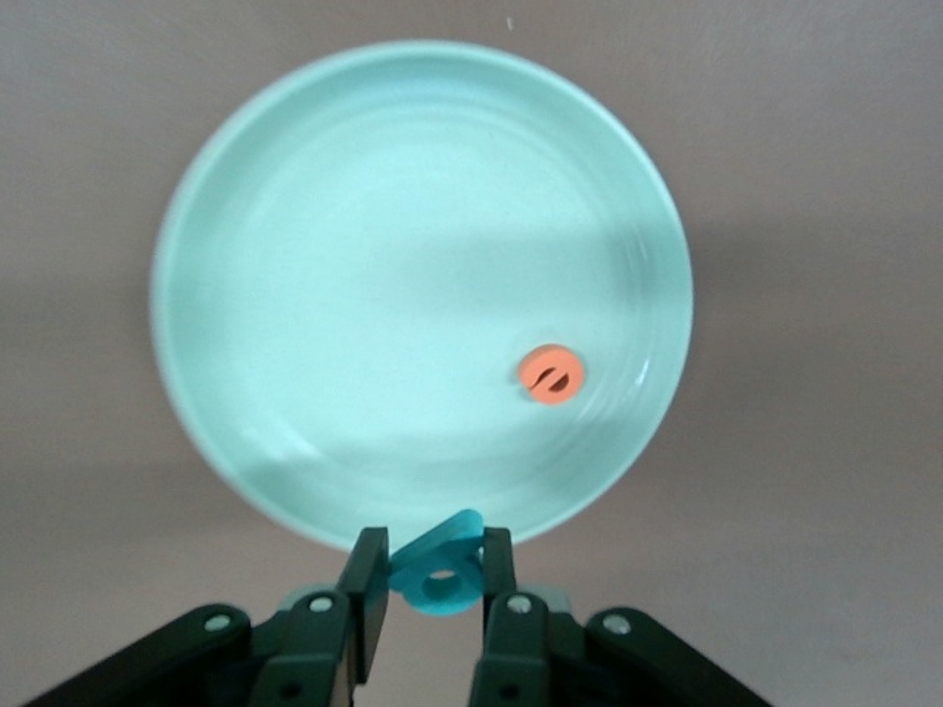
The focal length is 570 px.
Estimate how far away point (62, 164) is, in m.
0.205
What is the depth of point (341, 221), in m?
0.216
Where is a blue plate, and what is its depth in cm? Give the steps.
Pixel: (420, 212)
Edge pixels: (153, 305), (690, 280)
Apparent size = √((690 − 153)² + (305 − 280)²) = 538 px
True size ≈ 19.5 cm
Depth = focal length × true size ÷ apparent size = 570 × 19.5 ÷ 538 = 20.7 cm
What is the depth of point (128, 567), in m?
0.265
